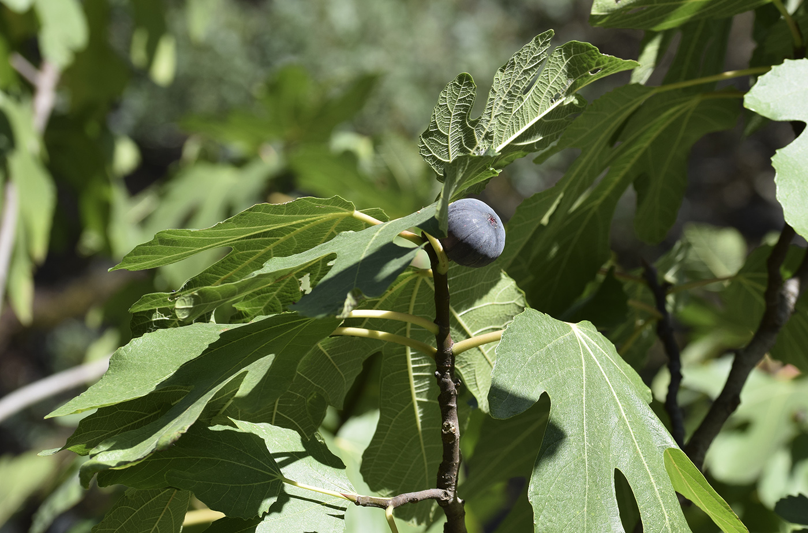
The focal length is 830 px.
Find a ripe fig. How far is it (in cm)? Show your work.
Pixel: (474, 233)
Opposite edges: (467, 198), (478, 266)
Apparent size = √((478 - 467)² + (266 - 198)²) = 69 px
True size ≈ 3.8 cm
Depth = focal length · true size / apparent size = 830 · 3.8 / 69 = 45.7 cm
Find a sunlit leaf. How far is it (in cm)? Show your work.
Pixel: (513, 107)
Opposite edges: (427, 161), (610, 56)
Apparent size = √((610 - 427)² + (161 - 56)²) = 211 px
True size ≈ 11.4 cm
Depth = focal length · true size / apparent size = 830 · 11.4 / 211 = 44.8 cm
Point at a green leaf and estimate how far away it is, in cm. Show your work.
Pixel: (208, 381)
Opposite edges: (82, 468), (336, 321)
Apparent size = √((336 - 82)² + (468 - 321)²) = 293 px
True size ≈ 15.5 cm
Depth = focal length · true size / apparent size = 830 · 15.5 / 293 = 43.9 cm
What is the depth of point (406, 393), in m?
0.56
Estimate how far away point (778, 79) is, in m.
0.51
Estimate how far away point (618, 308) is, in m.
0.61
